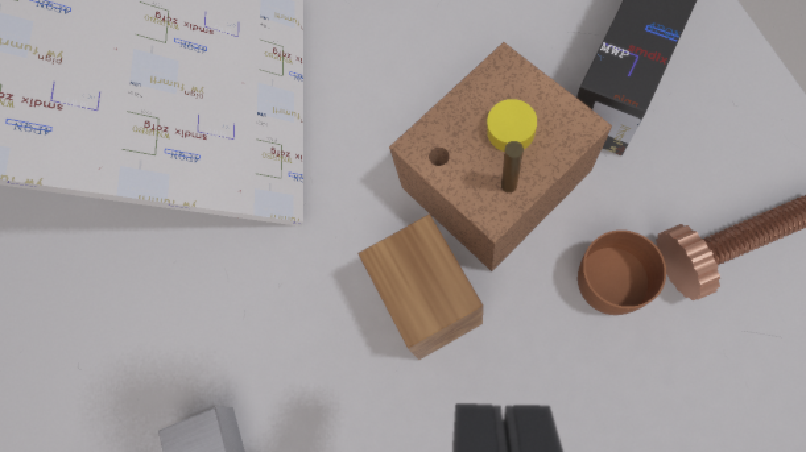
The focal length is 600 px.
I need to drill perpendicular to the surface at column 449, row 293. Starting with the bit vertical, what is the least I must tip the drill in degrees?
0
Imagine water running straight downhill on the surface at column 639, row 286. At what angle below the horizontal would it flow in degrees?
1
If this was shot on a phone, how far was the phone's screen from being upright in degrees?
71
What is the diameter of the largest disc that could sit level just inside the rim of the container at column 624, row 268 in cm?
3.9
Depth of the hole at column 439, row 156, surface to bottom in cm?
2.0
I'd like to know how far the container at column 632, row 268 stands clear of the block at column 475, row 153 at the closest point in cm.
3.0
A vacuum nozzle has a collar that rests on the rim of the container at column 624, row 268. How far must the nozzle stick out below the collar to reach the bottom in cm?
2.6
